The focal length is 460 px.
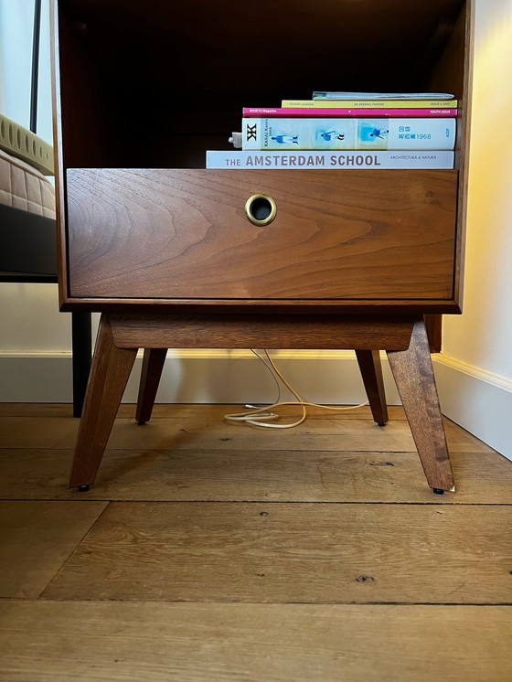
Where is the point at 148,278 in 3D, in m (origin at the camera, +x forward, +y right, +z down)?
(0.60, -0.14, -0.08)

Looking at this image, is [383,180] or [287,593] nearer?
[287,593]

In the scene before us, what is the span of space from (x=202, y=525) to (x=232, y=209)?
15.3 inches

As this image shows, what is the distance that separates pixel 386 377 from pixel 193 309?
0.72 metres

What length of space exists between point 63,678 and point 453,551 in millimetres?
383

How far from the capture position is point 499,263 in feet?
2.78

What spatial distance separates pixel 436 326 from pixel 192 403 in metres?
0.64

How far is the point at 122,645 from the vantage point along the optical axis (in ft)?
1.16

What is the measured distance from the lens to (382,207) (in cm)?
58

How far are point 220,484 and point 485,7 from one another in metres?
1.02

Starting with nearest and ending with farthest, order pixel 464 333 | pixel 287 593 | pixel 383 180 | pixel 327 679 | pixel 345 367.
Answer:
pixel 327 679, pixel 287 593, pixel 383 180, pixel 464 333, pixel 345 367

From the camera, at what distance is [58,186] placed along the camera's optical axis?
588mm

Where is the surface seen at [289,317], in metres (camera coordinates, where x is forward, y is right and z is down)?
(0.64, 0.05, -0.03)

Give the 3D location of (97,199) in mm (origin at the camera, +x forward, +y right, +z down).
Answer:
(589, -204, -181)

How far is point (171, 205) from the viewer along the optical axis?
1.92 ft

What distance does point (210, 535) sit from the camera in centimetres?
52

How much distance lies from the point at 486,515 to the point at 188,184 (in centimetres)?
56

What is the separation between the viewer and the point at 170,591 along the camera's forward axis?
1.38 ft

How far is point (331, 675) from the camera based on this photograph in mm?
327

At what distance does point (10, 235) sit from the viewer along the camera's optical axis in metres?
0.74

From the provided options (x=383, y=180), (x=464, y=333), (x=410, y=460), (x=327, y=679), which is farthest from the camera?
(x=464, y=333)

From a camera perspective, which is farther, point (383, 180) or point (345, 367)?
point (345, 367)

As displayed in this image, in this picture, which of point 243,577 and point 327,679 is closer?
point 327,679
